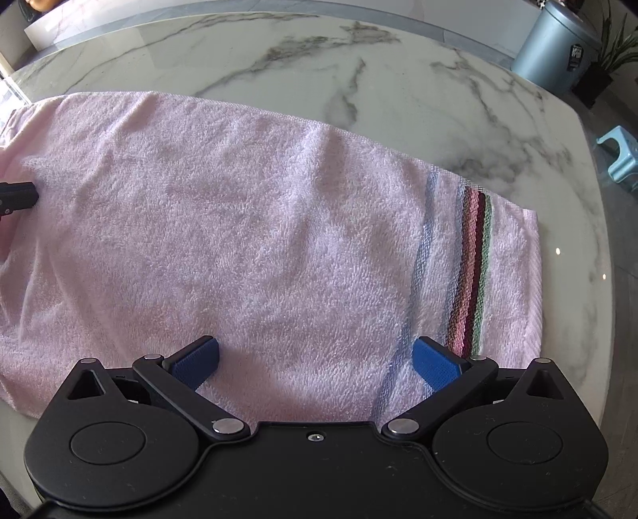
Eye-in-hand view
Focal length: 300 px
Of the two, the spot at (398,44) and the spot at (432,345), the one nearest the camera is the spot at (432,345).
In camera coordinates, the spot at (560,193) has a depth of 18.3 cm.
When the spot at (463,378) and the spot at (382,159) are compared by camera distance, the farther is the spot at (382,159).
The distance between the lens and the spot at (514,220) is 17.4 cm.
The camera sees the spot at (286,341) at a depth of 15.3 cm.
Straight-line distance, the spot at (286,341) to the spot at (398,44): 28.2 cm.
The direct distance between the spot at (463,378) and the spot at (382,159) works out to 14.9 cm.
